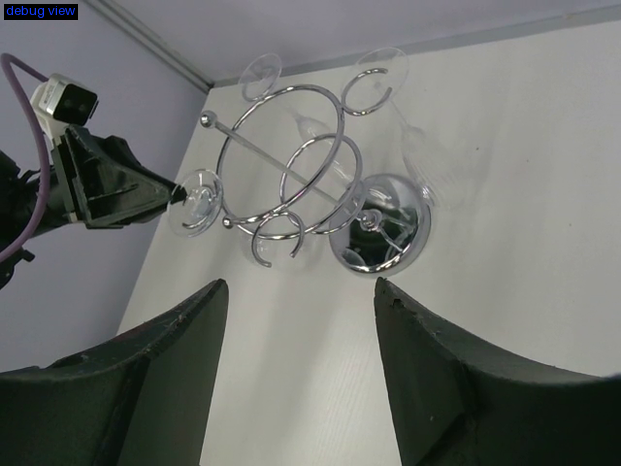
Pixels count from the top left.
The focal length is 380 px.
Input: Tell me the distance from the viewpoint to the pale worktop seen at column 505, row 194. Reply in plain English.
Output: The distance between the lens and the pale worktop seen at column 505, row 194 is 17.5 in.
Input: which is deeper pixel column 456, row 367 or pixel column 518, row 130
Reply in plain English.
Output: Of pixel column 456, row 367 and pixel column 518, row 130, the one sitting further away is pixel column 518, row 130.
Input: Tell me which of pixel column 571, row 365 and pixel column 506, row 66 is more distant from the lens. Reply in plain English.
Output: Comparing how far pixel column 571, row 365 and pixel column 506, row 66 are from the camera, the farther is pixel column 506, row 66.
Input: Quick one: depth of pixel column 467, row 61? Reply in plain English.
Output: The camera is separated from pixel column 467, row 61 by 21.0 in.
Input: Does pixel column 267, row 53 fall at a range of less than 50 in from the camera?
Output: yes
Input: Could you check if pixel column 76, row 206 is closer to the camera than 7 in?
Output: no
